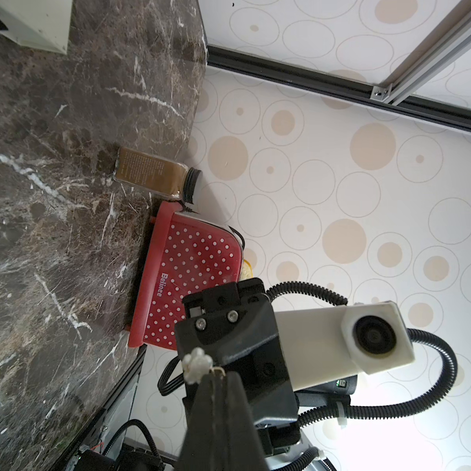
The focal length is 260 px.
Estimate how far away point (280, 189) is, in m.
0.673
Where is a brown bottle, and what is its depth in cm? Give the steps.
Location: (165, 177)
Opposite edges: (116, 164), (194, 187)
Span in the image = √((194 − 116)² + (187 − 164)²) = 81 px
True span ≈ 10.2 cm
Distance = focal length × true span ÷ span in the image = 260 × 10.2 ÷ 81 = 32.7 cm
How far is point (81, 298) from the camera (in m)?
0.339
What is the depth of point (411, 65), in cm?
51.5
